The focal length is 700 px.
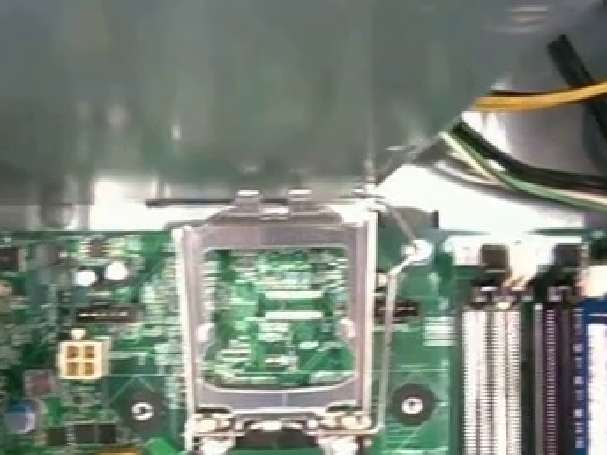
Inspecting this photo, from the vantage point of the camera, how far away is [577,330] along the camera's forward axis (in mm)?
190

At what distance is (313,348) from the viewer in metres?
0.19

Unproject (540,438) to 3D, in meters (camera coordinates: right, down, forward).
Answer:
(0.067, 0.059, 0.191)

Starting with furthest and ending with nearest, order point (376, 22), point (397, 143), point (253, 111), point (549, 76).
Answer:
point (549, 76) > point (397, 143) > point (253, 111) > point (376, 22)

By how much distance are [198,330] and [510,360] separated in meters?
0.09

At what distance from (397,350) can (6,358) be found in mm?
109

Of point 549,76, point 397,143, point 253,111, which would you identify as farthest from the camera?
point 549,76

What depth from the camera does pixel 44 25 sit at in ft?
0.24

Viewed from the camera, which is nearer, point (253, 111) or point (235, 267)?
point (253, 111)

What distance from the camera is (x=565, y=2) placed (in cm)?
6.8

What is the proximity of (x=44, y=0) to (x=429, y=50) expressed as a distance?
0.04 m

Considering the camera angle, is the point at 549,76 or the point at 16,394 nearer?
the point at 16,394

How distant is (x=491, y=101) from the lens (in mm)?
175

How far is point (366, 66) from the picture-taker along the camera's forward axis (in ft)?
0.28

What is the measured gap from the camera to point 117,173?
157 mm

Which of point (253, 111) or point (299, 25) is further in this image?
point (253, 111)

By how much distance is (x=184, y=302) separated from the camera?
0.620 ft

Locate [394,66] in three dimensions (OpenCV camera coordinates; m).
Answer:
(0.011, -0.019, 0.086)

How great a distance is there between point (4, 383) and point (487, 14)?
0.544 feet

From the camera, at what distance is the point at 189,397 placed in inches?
7.23

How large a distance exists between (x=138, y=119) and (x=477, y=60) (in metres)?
0.05

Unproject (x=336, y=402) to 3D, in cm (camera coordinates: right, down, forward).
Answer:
(0.9, 4.8, 18.6)

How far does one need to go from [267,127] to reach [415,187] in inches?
4.02
